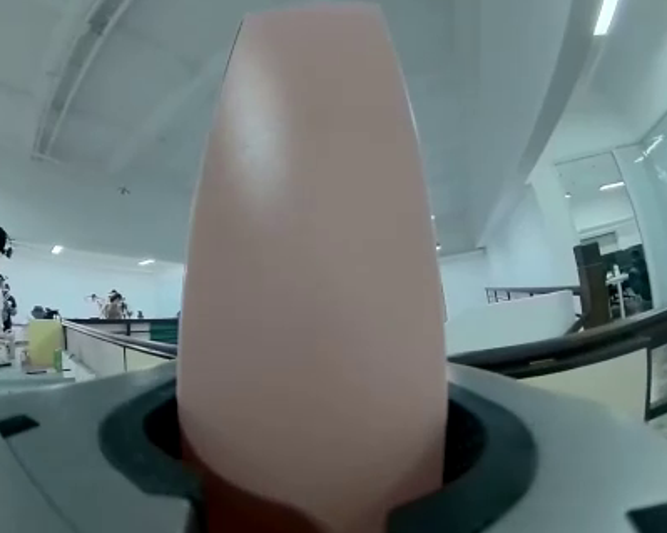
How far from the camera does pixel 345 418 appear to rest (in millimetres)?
73

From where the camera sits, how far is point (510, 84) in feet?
4.618

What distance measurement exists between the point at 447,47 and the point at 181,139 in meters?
3.532

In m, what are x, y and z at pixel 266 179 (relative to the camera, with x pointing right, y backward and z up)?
(-0.023, -0.081, 0.030)

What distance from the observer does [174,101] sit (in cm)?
224.4

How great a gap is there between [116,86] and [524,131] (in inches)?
158.22

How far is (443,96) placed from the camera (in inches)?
102.12

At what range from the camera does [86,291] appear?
4.416 m

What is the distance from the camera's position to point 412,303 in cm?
7.8

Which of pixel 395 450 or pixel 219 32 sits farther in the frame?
pixel 219 32

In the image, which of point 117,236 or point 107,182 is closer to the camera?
point 107,182

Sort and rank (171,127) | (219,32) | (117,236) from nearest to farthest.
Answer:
1. (219,32)
2. (171,127)
3. (117,236)

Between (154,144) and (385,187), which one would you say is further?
(154,144)

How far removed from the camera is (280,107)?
0.085m

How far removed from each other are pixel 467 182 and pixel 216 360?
5410mm

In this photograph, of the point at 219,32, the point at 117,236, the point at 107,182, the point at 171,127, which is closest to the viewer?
the point at 219,32

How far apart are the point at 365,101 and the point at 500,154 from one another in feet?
9.773

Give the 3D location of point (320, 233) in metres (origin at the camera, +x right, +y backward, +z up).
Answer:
(-0.004, -0.080, 0.011)

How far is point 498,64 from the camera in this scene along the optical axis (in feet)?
4.650

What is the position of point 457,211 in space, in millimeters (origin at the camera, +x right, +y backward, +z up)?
(2899, -5484, 1232)

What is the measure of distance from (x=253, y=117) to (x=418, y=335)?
9.8 cm

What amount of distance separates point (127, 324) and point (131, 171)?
2.739m

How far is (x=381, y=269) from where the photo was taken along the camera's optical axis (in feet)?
0.260
